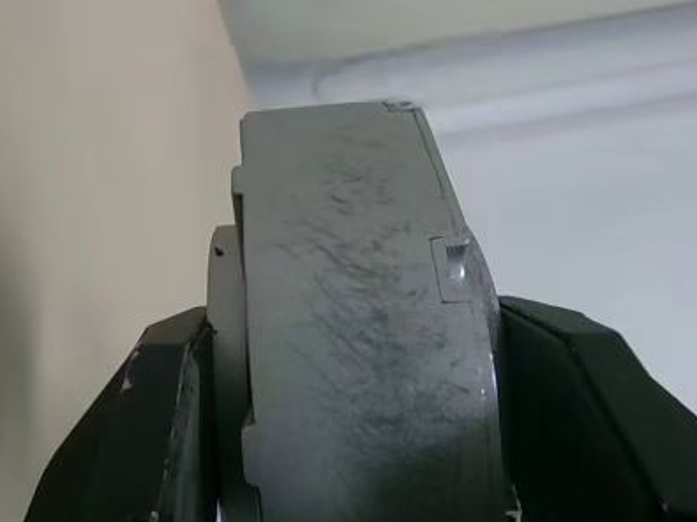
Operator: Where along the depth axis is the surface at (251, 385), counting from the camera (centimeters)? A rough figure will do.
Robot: Around 8cm.
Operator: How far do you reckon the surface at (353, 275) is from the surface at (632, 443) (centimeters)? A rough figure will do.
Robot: Around 4cm.
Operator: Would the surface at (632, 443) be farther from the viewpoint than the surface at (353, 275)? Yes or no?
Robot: No.
